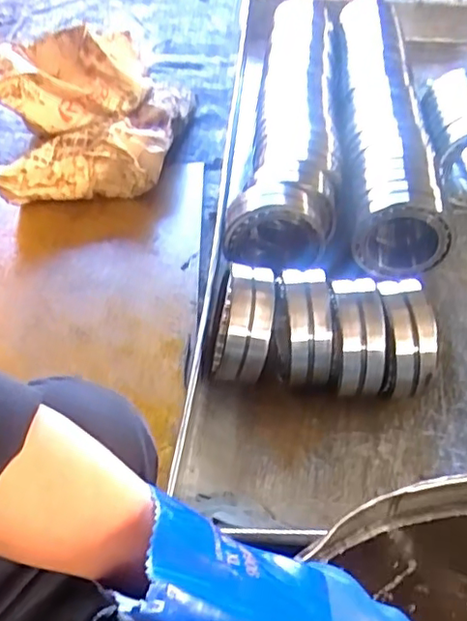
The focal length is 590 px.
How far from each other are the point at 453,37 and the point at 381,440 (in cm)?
120.8

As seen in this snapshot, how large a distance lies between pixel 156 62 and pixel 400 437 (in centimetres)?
155.6

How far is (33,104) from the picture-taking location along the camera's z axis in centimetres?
138.9

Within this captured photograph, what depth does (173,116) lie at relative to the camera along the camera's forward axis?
5.075 feet

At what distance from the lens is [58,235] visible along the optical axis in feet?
4.32

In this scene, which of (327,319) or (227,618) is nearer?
(227,618)

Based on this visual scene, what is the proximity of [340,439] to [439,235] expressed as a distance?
0.36 meters

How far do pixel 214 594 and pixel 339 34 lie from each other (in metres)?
1.33

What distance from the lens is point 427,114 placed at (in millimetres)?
1148

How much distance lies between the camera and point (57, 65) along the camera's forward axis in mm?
1450

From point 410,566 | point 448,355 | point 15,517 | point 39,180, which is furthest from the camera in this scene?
point 39,180

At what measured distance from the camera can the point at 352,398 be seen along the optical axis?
81.4 centimetres

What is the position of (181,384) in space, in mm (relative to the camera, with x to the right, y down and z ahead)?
(-86, 124, 973)

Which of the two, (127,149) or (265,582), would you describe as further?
(127,149)

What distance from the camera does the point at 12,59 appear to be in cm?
143.8

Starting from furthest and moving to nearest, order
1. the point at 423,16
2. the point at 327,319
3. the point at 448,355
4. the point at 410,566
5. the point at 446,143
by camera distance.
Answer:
1. the point at 423,16
2. the point at 446,143
3. the point at 448,355
4. the point at 327,319
5. the point at 410,566

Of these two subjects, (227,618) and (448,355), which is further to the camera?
(448,355)

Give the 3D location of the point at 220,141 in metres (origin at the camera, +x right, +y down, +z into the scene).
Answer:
(-0.033, -0.453, 1.590)

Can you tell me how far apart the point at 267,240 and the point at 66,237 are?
0.55 meters

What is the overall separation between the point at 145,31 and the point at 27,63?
75.3 centimetres

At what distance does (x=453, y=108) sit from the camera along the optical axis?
1095 mm

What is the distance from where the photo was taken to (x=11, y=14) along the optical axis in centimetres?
231.2

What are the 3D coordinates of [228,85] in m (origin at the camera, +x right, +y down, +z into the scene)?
(-0.014, -0.688, 1.819)
